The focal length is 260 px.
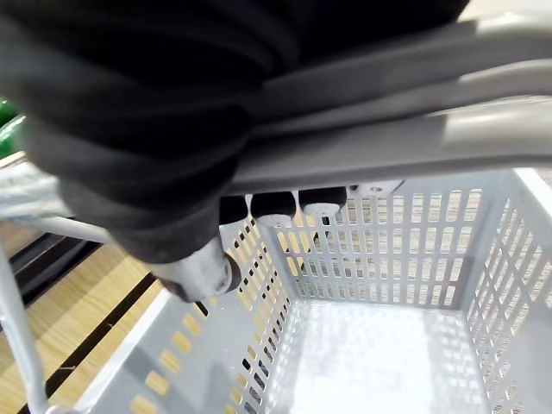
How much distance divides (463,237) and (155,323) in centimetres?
28.0

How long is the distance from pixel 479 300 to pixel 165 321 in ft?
0.964

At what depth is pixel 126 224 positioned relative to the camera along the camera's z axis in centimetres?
6.4

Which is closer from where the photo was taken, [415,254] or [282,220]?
[282,220]

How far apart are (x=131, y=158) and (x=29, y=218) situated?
0.073m

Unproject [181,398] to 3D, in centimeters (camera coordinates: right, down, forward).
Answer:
(-6.3, 13.0, 18.6)

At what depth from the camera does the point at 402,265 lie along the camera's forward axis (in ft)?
0.975

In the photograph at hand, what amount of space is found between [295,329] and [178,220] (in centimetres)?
33.6

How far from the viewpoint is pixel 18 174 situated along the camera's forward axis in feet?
0.243

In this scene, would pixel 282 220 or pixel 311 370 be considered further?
pixel 311 370

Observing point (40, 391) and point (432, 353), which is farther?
point (432, 353)

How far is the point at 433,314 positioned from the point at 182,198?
1.174 ft

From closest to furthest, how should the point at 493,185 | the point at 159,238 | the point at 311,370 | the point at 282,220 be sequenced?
the point at 159,238
the point at 282,220
the point at 493,185
the point at 311,370

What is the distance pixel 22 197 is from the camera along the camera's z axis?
7.8 centimetres

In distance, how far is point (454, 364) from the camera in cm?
27.4

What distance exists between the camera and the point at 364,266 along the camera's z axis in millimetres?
322

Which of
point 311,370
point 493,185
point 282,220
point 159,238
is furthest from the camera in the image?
point 311,370

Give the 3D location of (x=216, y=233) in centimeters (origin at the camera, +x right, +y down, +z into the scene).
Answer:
(-1.6, 0.5, 8.1)

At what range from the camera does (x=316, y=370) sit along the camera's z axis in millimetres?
312

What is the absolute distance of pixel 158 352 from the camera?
0.568ft

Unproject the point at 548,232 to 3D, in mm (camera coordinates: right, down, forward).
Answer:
(176, 10, 161)

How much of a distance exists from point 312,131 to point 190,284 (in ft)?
0.198

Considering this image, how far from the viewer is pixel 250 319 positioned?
28.2 centimetres
